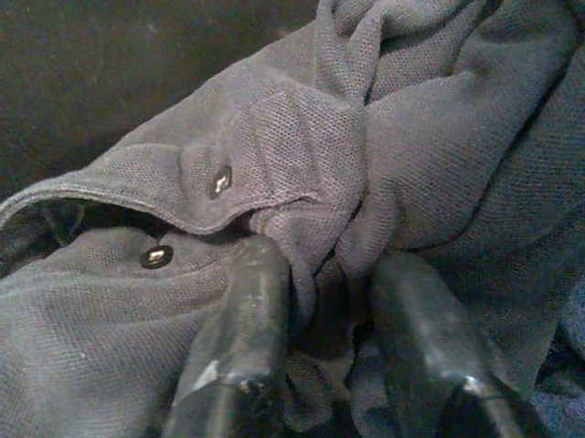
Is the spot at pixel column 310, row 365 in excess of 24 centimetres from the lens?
No.
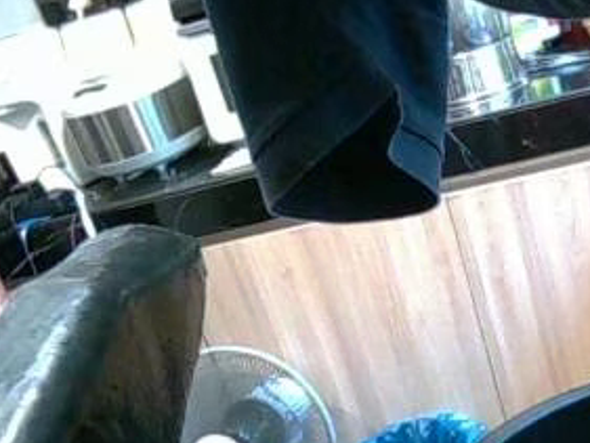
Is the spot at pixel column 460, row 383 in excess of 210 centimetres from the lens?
No.
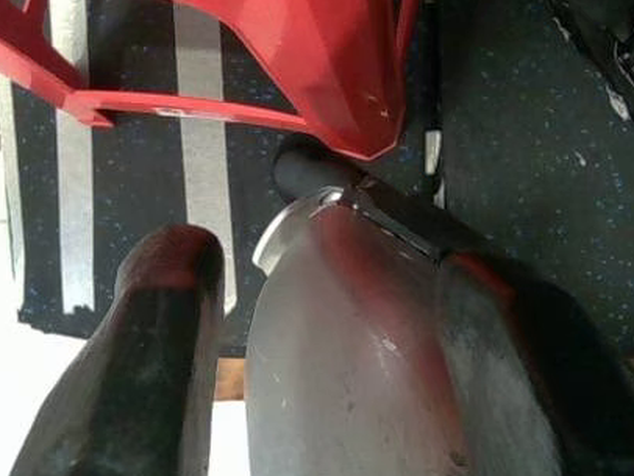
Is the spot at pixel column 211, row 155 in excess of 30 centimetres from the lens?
Yes.
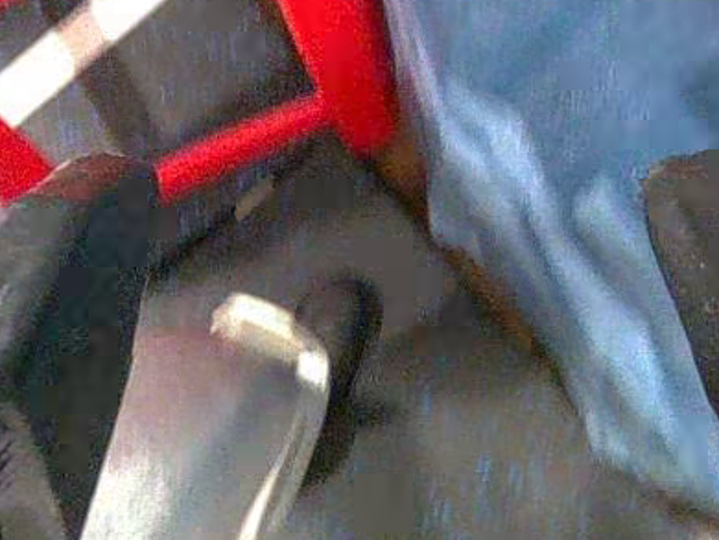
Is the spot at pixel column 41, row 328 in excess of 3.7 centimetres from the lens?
Yes.
